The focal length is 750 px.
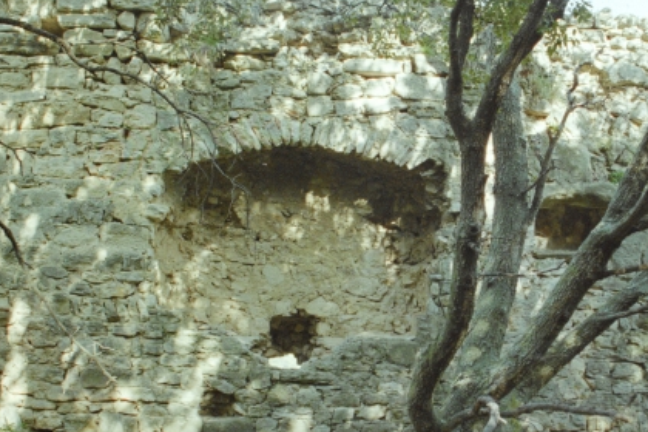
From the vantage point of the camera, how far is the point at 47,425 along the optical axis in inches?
231

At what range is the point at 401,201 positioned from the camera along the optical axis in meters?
7.16

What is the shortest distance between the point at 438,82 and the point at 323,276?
80.2 inches

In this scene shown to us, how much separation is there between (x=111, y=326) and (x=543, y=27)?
3.92 m

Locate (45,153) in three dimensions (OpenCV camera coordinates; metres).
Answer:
(-2.18, -0.48, 6.43)

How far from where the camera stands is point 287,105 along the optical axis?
660cm

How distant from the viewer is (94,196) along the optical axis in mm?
6345

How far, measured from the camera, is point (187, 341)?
6.12m

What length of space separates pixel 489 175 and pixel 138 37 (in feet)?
10.3

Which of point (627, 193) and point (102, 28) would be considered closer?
point (627, 193)

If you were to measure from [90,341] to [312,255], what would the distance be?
2.04 meters

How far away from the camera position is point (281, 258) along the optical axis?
700 centimetres

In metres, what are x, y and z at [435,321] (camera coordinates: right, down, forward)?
(0.95, 0.90, 6.32)

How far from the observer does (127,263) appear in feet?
20.4

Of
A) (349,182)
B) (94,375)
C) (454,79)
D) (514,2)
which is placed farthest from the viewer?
(349,182)

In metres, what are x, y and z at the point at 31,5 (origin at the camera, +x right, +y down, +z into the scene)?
(-2.35, -1.70, 6.72)

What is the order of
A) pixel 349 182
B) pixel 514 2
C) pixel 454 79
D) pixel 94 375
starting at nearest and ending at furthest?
pixel 454 79 < pixel 514 2 < pixel 94 375 < pixel 349 182

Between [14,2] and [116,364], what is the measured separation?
10.2ft

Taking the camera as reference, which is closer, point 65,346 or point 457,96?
point 457,96

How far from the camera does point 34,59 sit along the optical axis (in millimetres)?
6674

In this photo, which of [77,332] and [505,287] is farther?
[77,332]

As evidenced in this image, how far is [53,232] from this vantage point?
6286mm

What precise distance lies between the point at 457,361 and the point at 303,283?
2.21 metres
